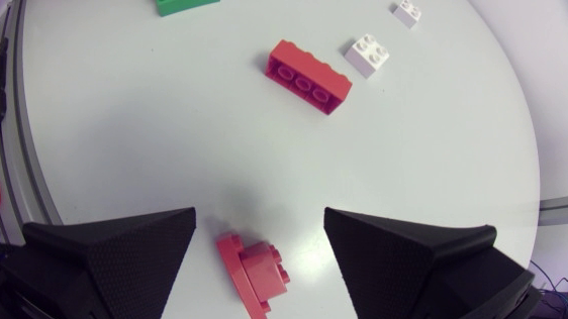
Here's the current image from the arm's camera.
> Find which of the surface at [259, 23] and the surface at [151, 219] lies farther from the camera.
My answer is the surface at [259, 23].
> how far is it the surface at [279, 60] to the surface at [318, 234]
I get 5.2 inches.
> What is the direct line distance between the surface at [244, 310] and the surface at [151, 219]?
Close to 4.8 inches.
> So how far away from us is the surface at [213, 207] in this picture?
Its depth is about 6.2 inches.
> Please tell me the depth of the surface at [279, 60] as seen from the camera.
Estimated at 6.0 inches.
